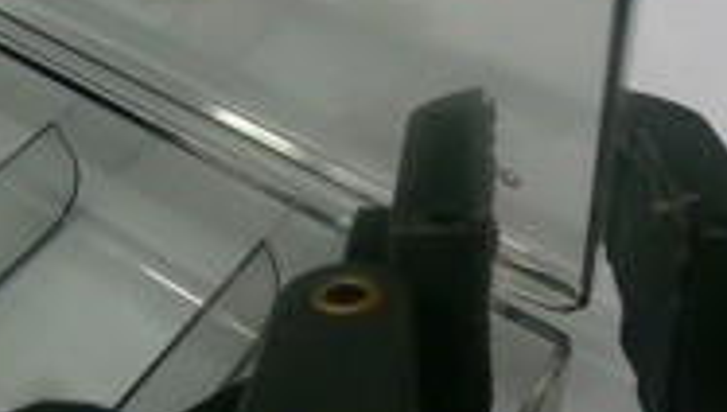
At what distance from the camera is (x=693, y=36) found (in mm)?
220

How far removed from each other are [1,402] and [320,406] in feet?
0.446

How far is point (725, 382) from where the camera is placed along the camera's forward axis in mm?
74

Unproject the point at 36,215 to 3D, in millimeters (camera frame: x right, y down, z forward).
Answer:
(-71, 2, 197)

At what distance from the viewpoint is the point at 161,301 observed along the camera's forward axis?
0.614ft

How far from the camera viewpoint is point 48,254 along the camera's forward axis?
19.8 centimetres

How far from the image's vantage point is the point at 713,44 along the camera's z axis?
0.218 metres

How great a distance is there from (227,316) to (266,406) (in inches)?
4.13

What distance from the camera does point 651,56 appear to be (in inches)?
8.58

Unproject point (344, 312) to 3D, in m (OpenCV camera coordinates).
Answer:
(-0.001, 0.009, 0.071)

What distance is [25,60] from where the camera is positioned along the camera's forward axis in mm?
181

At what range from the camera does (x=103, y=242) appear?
7.81 inches

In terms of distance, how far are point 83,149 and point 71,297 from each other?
32 millimetres

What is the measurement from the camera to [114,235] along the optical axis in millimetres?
199

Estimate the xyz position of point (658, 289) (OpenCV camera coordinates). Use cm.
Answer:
(2.8, 0.8, 7.8)

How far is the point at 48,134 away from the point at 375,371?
0.473 feet
